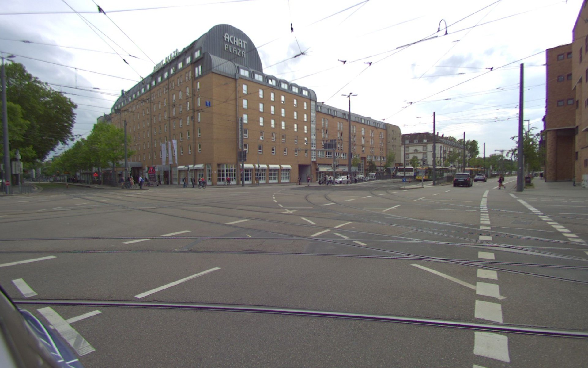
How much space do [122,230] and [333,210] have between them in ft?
29.3

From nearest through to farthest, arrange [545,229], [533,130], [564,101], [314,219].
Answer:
[545,229] → [314,219] → [533,130] → [564,101]

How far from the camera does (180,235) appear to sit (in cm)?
881

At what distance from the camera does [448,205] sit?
16.8 metres

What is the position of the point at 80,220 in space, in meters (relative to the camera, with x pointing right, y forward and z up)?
(-8.49, 12.42, -1.50)

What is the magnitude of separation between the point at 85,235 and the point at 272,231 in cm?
551

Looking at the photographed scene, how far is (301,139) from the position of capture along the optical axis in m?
72.4

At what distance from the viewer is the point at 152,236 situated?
346 inches

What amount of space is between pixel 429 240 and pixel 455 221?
382 cm

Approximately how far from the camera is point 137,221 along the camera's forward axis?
12.0 metres

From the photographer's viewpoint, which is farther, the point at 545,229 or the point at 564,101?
the point at 564,101

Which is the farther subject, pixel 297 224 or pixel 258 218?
pixel 258 218

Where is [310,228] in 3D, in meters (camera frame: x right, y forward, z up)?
(0.66, 9.54, -1.39)

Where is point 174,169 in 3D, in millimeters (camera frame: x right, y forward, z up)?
(-24938, 66021, 2771)

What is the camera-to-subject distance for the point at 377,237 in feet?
26.2

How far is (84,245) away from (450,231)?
971 centimetres

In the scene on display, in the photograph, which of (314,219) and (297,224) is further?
(314,219)

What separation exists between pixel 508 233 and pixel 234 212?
35.9ft

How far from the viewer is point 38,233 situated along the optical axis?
31.2 feet

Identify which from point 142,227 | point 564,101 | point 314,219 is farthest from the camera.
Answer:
point 564,101

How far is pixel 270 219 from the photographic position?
11769 millimetres

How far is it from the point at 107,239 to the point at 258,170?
158 ft

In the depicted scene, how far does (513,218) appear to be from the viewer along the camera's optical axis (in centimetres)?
1114
